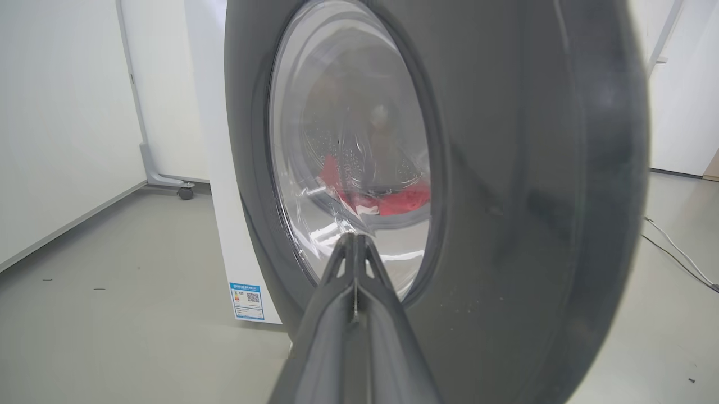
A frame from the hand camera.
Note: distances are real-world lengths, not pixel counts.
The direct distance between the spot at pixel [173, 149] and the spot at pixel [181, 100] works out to 19.5 cm.
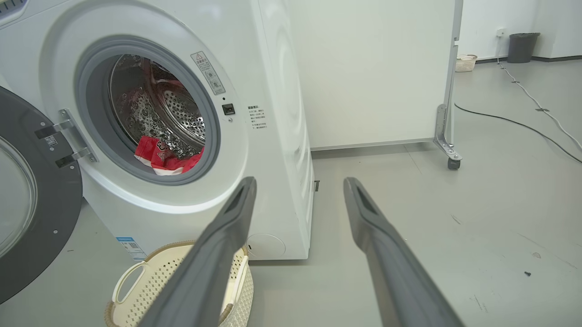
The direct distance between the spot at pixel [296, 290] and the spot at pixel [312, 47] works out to 84.4 cm.
